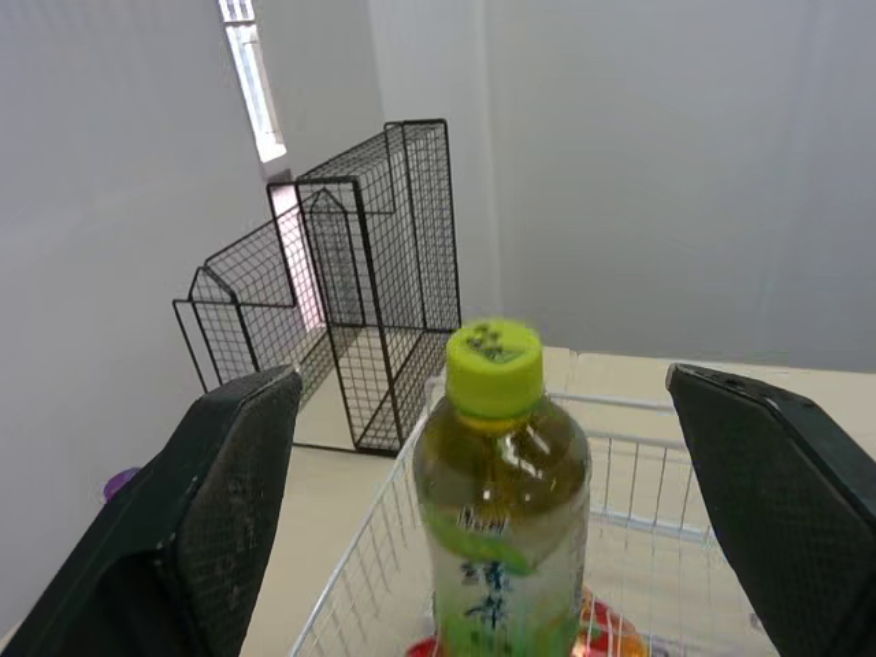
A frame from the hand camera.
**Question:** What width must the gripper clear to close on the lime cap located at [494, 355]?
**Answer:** It's about 0.027 m across.

